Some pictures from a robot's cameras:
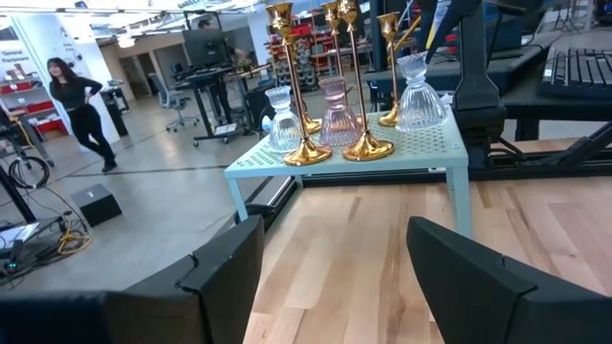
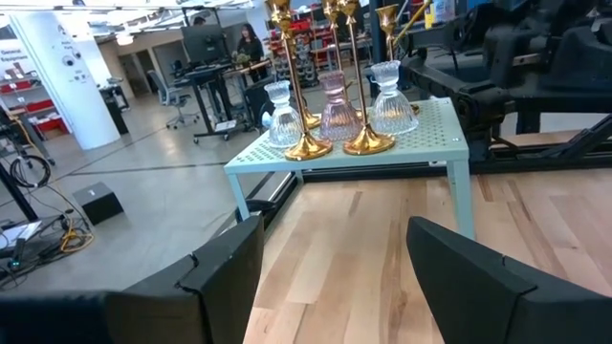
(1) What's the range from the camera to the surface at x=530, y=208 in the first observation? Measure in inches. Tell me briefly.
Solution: 18.4 in or so.
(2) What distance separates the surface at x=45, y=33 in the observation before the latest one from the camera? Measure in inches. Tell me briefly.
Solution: Around 162.6 in.
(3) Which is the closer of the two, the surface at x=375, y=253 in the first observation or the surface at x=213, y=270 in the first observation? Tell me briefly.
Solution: The surface at x=213, y=270 in the first observation is closest.
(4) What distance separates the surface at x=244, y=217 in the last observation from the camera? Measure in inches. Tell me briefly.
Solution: Approximately 19.6 in.
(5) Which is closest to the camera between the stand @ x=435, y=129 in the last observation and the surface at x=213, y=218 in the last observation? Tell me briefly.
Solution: That would be the stand @ x=435, y=129 in the last observation.
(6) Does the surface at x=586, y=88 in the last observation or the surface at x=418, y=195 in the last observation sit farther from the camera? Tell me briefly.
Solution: Probably the surface at x=418, y=195 in the last observation.
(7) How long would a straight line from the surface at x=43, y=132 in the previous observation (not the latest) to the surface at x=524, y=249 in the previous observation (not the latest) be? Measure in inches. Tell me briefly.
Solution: Best guess: 265.7 in.
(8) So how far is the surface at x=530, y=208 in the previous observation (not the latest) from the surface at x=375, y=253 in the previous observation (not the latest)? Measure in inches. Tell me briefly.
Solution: The distance is about 9.7 in.
